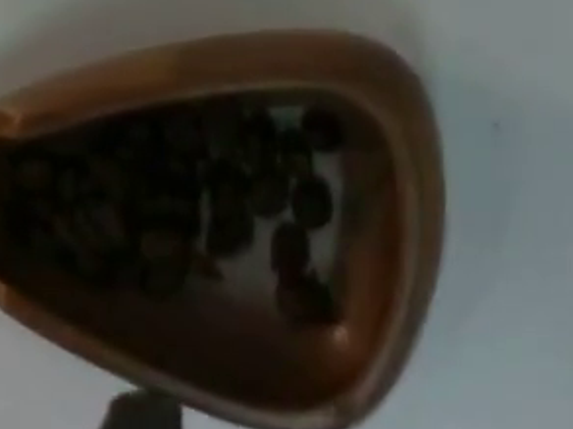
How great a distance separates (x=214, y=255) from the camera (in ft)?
0.76

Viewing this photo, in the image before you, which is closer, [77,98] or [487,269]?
[77,98]

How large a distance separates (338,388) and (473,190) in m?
0.05

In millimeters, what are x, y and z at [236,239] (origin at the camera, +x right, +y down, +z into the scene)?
(-10, 5, 230)

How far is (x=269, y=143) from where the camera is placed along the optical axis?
22.7cm

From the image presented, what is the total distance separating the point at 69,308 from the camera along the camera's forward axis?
0.745 feet

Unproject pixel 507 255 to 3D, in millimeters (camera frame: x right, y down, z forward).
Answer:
(43, 8, 237)

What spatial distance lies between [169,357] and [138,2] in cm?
6.8

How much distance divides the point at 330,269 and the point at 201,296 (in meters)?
0.03

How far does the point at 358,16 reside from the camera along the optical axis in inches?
8.88

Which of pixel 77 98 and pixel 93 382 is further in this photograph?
pixel 93 382

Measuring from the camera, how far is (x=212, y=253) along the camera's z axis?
23.1 centimetres

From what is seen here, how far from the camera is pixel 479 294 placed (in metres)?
0.24

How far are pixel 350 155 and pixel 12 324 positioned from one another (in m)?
0.08

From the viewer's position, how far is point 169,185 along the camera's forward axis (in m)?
0.23

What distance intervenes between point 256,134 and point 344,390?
5.0 centimetres

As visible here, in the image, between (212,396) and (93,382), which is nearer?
(212,396)

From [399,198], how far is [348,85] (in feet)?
0.07

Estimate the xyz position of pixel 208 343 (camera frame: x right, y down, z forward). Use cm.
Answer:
(-1.5, 2.5, 23.0)

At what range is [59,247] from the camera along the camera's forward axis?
230mm

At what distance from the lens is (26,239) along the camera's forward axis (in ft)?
0.75
